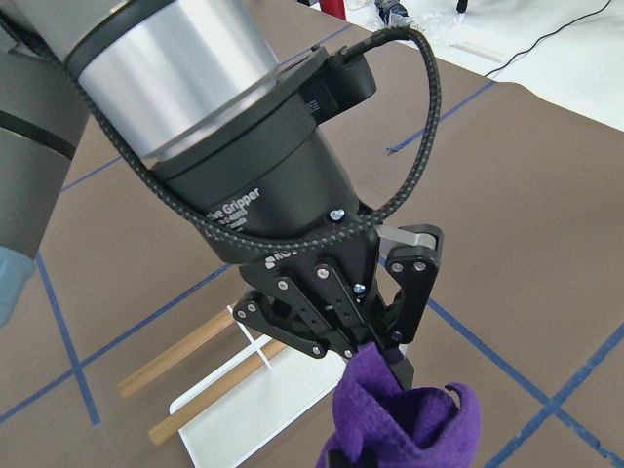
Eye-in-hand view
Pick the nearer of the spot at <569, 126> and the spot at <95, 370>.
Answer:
I'd say the spot at <95, 370>.
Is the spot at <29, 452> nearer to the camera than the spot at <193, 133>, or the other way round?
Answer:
I'd say the spot at <193, 133>.
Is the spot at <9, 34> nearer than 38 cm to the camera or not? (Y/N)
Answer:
Y
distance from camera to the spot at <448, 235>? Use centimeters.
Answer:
Estimated at 60.8 cm.
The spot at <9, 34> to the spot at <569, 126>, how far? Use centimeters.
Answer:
I'd say 72.2 cm.
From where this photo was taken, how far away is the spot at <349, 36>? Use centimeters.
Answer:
The camera is 101.5 cm from the spot at <349, 36>.
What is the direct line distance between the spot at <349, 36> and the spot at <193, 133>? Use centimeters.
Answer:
About 93.5 cm, straight-line.
